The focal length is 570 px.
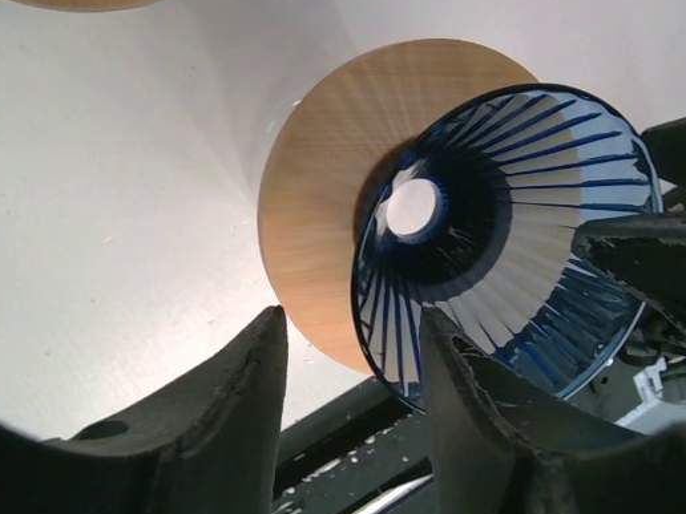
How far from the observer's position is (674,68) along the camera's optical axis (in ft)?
1.253

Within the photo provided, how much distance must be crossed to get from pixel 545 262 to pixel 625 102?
0.249 meters

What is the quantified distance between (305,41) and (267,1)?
0.027m

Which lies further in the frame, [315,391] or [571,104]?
[315,391]

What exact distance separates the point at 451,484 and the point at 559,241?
11.4 cm

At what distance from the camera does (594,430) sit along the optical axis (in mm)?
71

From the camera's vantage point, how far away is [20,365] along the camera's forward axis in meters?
0.309

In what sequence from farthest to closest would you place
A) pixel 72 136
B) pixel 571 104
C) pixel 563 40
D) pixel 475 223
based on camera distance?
pixel 563 40 > pixel 72 136 > pixel 475 223 > pixel 571 104

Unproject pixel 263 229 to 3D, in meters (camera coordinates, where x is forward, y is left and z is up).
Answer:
(0.177, 0.024, 0.009)

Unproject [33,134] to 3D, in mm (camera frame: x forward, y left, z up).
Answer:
(280, 150, 60)

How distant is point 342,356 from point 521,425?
5.08 inches

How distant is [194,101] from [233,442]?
0.818 feet

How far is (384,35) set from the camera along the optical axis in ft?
1.037

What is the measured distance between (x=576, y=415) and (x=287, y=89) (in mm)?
265

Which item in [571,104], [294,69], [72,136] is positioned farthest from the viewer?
[294,69]

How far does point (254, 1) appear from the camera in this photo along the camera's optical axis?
0.956ft

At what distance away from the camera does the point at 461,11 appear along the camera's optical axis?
0.325m

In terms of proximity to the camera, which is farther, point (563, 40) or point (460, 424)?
point (563, 40)

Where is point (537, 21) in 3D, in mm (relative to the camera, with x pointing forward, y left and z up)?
(342, -119, 144)

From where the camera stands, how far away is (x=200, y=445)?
0.215 feet

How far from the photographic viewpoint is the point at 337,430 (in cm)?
38.6

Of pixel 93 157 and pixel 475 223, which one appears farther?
pixel 93 157

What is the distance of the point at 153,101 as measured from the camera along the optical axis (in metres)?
0.291
